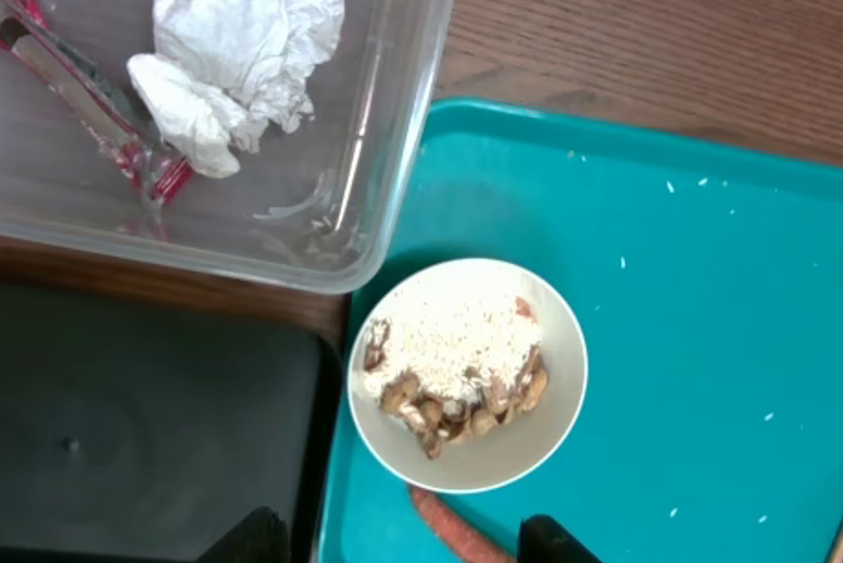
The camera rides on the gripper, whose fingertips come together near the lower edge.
**As seen by the hand camera, should the hand move up or down to line up on the white tissue?**
up

**Exercise: find the lateral displacement from the fingertips to the black tray near x=59, y=428. (Unit: millimetres) Roughly is fine.**
181 to the left

**quick check: the white tissue left or right of the tool tip**
left

**what's the side-to-side gap from the fingers to the teal tray near x=743, y=264
(Unit: millimetres) Roughly is fine.**
199 to the right

**Am I, at my fingertips, closer than 300 millimetres to the bowl near x=486, y=463?**
yep

**How far does the hand need to go straight ahead to be even with the teal tray near x=743, y=264? (Unit: millimetres) Roughly is fine. Leave out the unit.**
260

**Is the gripper going to be short of the white tissue even after moving 440 millimetres in the direction it points?**
nope

